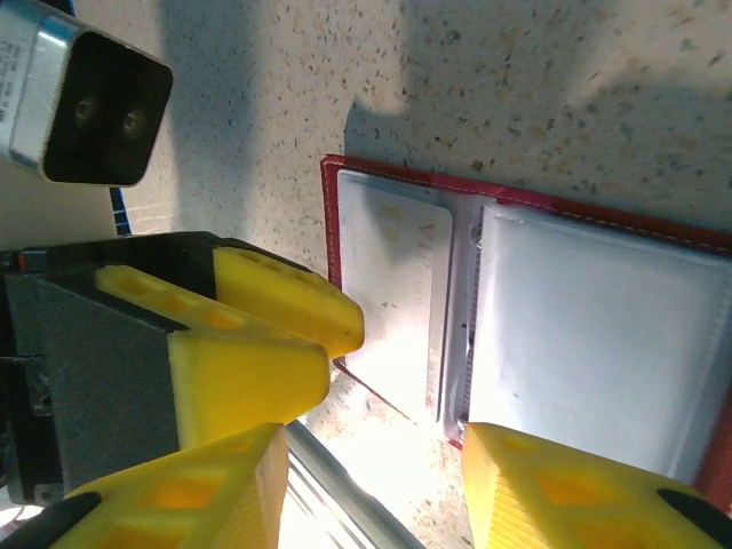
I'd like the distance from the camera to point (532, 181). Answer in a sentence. Seen from the camera, point (532, 181) lies at a depth of 12.0 cm.
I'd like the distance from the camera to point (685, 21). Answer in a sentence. Seen from the camera, point (685, 21) lies at a depth of 8.5 cm.
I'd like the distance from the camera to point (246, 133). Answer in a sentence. Seen from the camera, point (246, 133) lies at a depth of 24.4 cm.
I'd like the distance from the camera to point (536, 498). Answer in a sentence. Seen from the camera, point (536, 498) lies at a depth of 6.1 cm.
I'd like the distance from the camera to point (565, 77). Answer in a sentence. Seen from the camera, point (565, 77) lies at a depth of 10.5 cm.
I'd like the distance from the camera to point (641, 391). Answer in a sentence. Seen from the camera, point (641, 391) lies at a depth of 10.3 cm.
